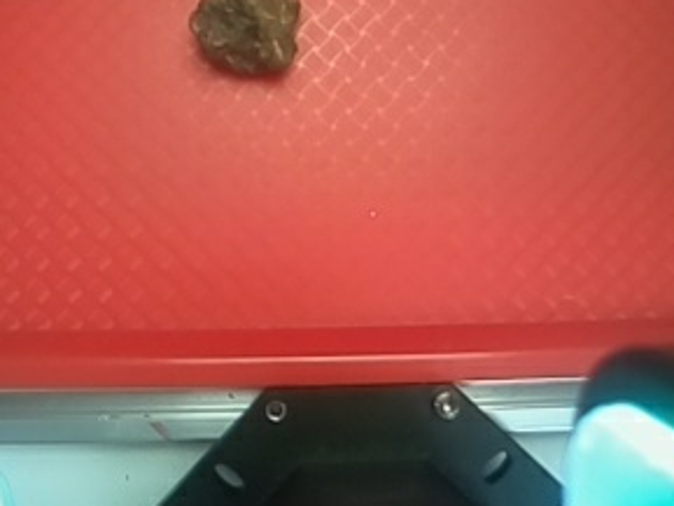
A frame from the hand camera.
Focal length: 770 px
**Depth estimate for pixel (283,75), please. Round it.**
Around 0.27 m.

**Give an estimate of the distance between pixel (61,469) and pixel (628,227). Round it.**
Around 0.22 m.

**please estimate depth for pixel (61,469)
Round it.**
Around 0.28 m.

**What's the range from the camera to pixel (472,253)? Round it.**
Around 0.28 m.

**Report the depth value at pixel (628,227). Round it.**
Around 0.28 m.

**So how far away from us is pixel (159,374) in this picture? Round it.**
Around 0.27 m.

